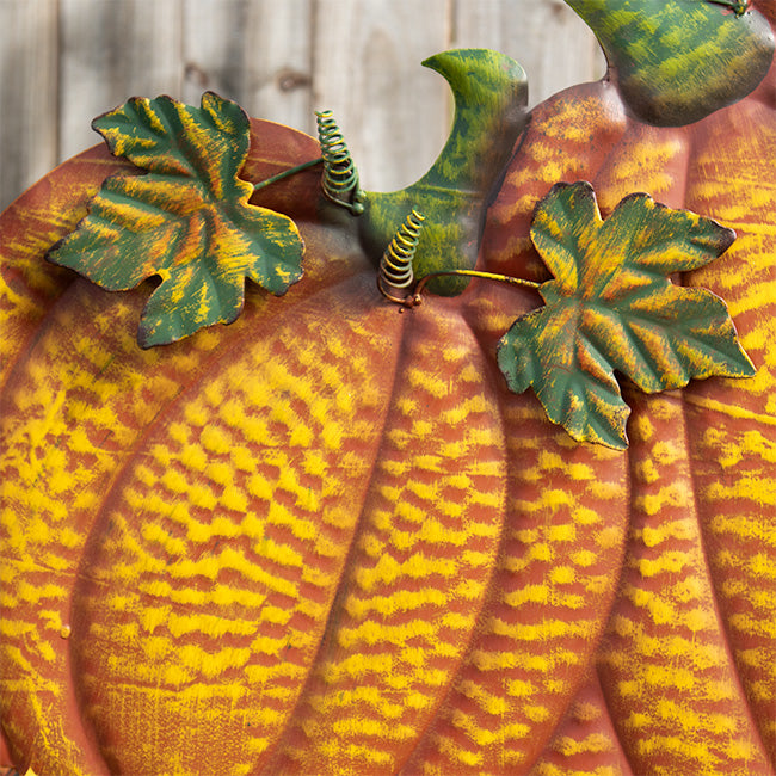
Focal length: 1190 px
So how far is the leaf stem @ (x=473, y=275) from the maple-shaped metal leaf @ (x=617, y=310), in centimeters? Just about 6.9 centimeters.
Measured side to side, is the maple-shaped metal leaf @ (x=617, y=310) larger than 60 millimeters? yes
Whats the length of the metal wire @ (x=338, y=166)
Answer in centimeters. 5.1 centimeters or so.
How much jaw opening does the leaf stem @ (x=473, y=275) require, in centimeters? My estimate is 0.3 centimeters.
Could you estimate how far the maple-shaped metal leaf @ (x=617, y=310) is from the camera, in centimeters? The maple-shaped metal leaf @ (x=617, y=310) sits about 54.8 centimeters away.
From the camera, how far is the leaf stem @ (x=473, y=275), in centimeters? It's roughly 55.5 centimeters from the lens.
